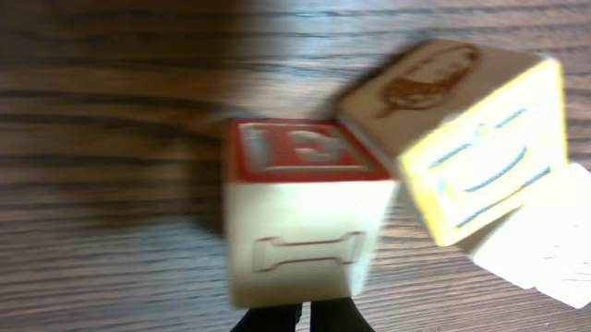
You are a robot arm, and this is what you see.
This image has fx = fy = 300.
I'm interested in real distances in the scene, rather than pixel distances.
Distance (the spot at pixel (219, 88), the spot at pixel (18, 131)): 4 cm
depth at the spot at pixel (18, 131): 6 cm
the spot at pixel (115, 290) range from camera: 9 cm
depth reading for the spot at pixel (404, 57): 7 cm
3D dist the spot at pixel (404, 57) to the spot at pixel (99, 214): 9 cm
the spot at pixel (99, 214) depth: 8 cm
